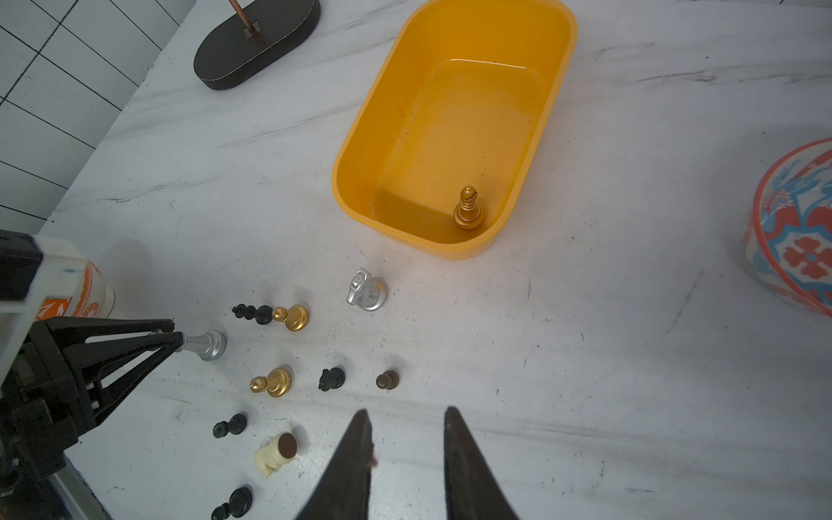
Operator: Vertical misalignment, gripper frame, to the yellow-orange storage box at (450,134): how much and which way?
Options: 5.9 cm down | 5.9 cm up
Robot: 5.9 cm up
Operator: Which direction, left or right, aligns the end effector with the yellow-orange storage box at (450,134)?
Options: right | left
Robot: right
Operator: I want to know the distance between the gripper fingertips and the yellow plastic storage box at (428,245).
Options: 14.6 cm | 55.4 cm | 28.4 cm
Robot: 14.6 cm
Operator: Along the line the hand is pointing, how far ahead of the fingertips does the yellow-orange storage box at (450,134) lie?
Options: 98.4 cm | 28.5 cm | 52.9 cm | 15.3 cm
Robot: 28.5 cm
